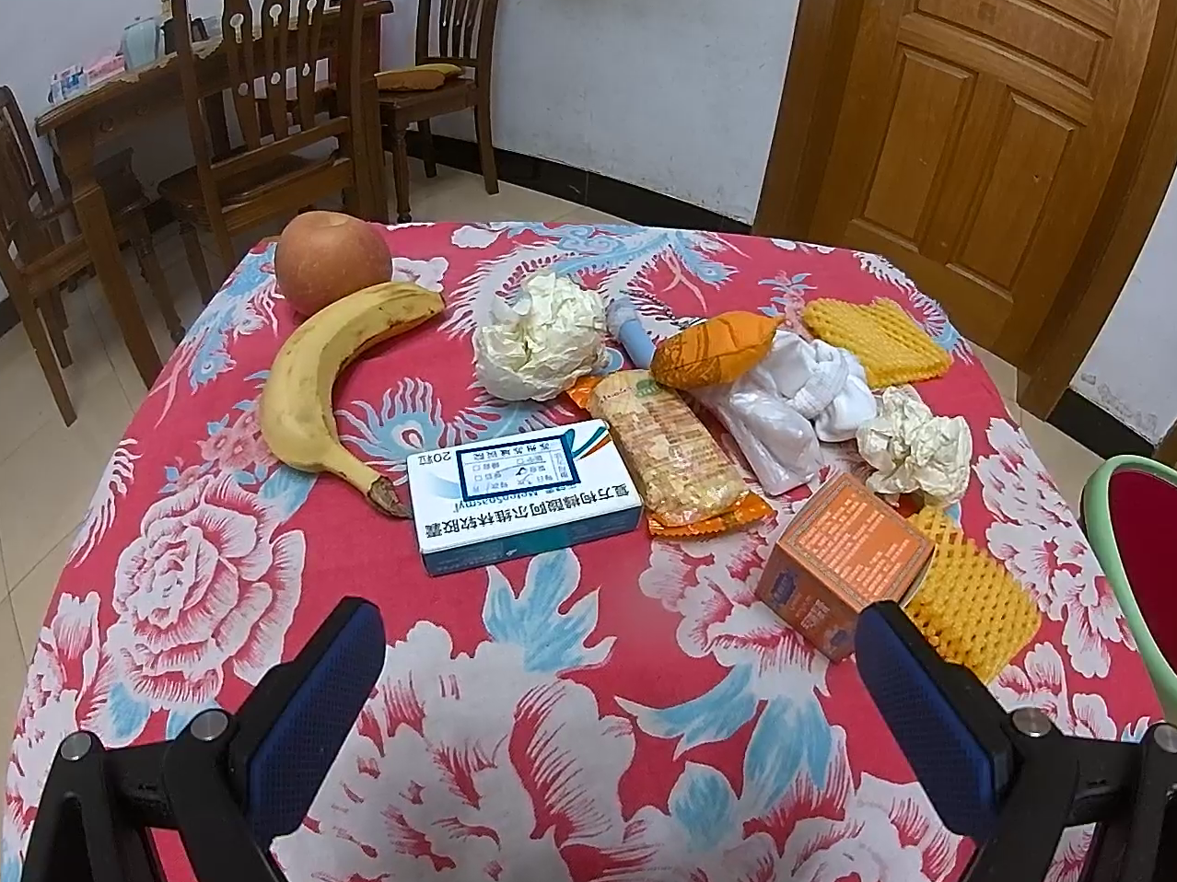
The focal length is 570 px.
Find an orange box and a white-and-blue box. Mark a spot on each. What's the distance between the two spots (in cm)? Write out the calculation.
Orange box: pixel (844, 552), depth ~ 18.3 cm
White-and-blue box: pixel (537, 490), depth ~ 22.1 cm
Difference across the image ~ 11.2 cm
Depth difference = 22.1 - 18.3 = 3.8 cm
Straight-line distance = sqrt(difference across the image**2 + depth difference**2) = sqrt(11.2**2 + 3.8**2) = 11.8 cm
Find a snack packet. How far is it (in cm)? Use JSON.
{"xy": [696, 493], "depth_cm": 23.2}
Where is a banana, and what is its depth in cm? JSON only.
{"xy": [297, 423], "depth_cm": 22.3}
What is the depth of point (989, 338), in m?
1.406
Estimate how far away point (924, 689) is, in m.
0.078
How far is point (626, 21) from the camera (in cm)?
127.6
